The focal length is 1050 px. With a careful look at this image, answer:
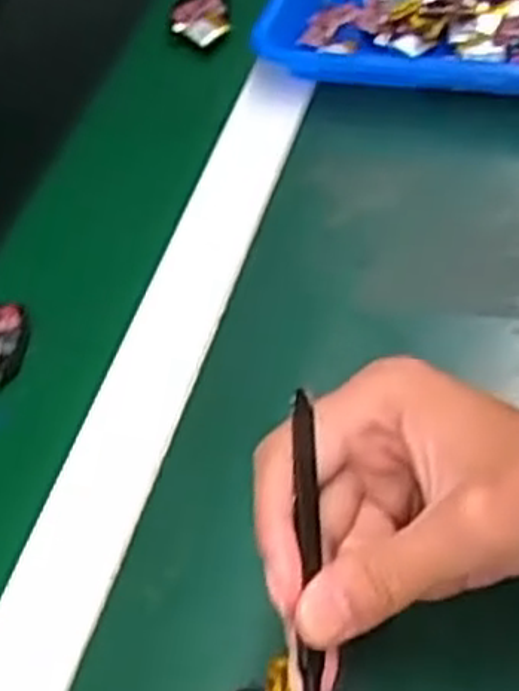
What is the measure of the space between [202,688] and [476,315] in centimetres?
20.5

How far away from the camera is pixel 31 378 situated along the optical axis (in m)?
0.492

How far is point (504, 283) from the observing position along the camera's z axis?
0.488m

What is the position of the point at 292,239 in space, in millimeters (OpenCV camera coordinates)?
(16, -52, 517)

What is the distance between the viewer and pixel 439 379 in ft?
1.121

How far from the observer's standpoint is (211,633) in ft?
1.288

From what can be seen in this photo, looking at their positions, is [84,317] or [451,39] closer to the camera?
[84,317]

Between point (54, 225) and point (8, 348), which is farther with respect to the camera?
point (54, 225)

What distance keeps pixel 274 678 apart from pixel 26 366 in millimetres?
222

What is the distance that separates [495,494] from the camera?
0.314 metres

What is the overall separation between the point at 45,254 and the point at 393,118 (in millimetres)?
210

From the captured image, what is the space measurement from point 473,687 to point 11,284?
0.291 m

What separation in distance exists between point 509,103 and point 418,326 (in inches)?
6.85

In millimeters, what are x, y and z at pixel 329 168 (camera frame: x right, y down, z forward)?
(37, -95, 563)

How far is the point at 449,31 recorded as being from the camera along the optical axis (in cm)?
60.5

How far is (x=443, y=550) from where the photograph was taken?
1.017 ft

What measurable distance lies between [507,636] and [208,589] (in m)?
0.112

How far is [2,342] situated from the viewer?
1.628ft

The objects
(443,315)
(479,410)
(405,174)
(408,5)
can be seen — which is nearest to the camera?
(479,410)

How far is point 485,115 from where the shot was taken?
22.80 inches

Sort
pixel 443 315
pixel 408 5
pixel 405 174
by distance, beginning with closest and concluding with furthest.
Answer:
pixel 443 315 < pixel 405 174 < pixel 408 5

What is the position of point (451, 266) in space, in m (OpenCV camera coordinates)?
(0.091, -0.037, 0.499)

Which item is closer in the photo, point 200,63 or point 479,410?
point 479,410
